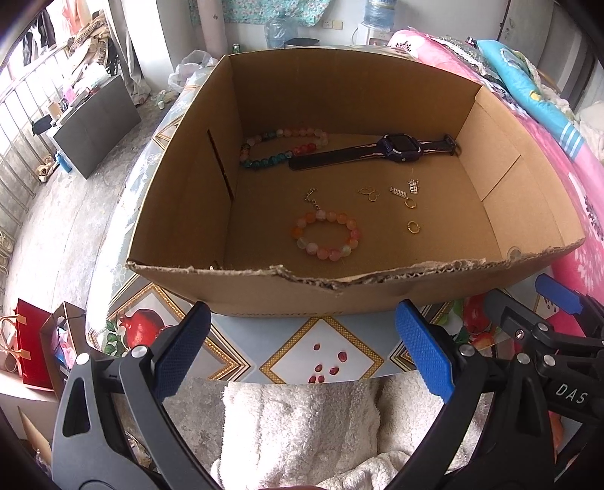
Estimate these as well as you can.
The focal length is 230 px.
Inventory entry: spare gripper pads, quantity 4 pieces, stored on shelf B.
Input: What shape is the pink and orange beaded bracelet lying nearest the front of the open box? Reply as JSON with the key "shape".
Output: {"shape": "round"}
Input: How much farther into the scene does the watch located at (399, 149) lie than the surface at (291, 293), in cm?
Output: 14.8 cm
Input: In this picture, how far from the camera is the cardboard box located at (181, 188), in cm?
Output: 11.2 cm
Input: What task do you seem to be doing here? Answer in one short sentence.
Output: I seem to be sorting or picking up small accessories in a cardboard box.
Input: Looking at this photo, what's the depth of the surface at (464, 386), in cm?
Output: 4.7 cm
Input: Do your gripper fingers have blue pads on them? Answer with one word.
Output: Yes
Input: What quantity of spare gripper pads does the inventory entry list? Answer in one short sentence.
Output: The entry lists 4 pieces.
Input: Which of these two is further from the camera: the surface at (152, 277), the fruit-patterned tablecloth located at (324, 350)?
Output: the fruit-patterned tablecloth located at (324, 350)
